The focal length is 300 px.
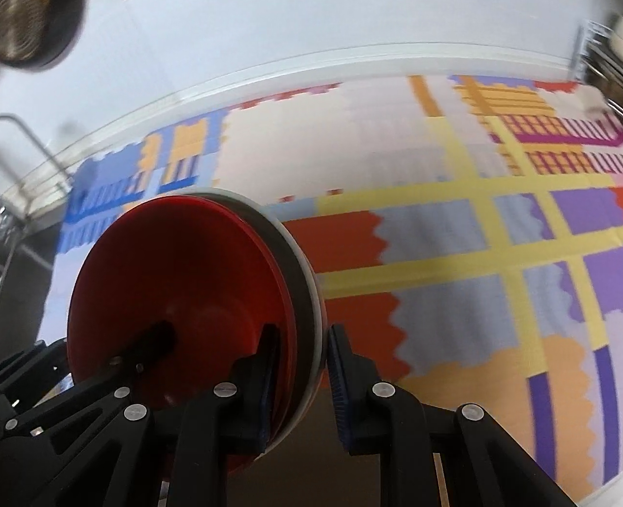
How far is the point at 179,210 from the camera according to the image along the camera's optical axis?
12.8 centimetres

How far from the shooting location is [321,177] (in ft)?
1.022

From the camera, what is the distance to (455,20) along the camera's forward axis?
300 mm

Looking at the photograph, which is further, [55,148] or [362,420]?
[55,148]

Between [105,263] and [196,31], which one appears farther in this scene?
[196,31]

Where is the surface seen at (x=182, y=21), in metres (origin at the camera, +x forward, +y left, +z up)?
(0.285, 0.172, 0.313)

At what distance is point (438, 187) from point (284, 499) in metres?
0.310

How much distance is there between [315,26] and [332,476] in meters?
0.491

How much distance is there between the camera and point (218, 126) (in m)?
0.392

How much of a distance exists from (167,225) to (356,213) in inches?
7.31

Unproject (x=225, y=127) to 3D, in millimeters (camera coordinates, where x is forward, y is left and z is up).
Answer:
(388, 122, 180)

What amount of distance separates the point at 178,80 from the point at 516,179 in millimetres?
475

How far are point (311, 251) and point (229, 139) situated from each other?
0.216 meters

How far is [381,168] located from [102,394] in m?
0.305

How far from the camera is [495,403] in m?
0.173

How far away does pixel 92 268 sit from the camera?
0.126 meters

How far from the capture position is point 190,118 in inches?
16.20

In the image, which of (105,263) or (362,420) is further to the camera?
(105,263)

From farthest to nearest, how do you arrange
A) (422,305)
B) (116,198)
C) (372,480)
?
(116,198), (422,305), (372,480)

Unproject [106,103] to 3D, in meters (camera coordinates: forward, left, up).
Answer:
(0.367, 0.341, 0.251)

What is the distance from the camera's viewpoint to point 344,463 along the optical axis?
0.574ft

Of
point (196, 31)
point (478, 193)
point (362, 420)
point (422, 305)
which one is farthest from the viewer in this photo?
point (196, 31)

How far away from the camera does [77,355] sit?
11.5cm
